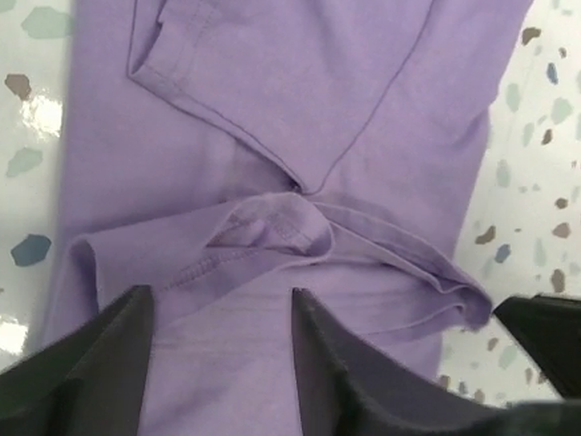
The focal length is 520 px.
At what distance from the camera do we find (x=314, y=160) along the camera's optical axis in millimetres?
270

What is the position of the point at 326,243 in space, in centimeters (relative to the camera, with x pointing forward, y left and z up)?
(24.6, -1.6, -1.2)

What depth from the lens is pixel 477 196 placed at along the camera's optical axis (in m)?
0.34

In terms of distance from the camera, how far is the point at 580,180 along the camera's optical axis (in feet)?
1.30

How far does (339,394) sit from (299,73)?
205 millimetres

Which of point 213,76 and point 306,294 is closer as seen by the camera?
point 306,294

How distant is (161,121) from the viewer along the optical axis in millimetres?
225

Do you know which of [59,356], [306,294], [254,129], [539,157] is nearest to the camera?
[59,356]

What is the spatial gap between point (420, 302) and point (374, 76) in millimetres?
128

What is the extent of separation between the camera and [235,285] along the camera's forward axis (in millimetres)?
216

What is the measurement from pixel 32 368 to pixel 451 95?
0.926 feet

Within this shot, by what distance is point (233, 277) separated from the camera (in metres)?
0.22

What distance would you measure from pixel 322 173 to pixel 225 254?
80 millimetres

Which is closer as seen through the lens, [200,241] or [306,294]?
[306,294]

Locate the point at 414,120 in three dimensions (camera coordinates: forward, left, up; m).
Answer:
(0.302, -0.070, 0.056)

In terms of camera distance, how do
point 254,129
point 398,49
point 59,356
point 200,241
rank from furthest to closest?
point 398,49, point 254,129, point 200,241, point 59,356

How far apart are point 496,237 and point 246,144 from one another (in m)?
0.20

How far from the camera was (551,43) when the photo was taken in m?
0.36

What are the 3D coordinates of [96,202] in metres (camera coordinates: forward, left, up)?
(0.214, 0.082, 0.007)

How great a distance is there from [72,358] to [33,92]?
144mm

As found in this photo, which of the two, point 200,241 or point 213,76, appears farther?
point 213,76

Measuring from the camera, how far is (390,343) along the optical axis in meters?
0.30

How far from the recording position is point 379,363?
0.302ft
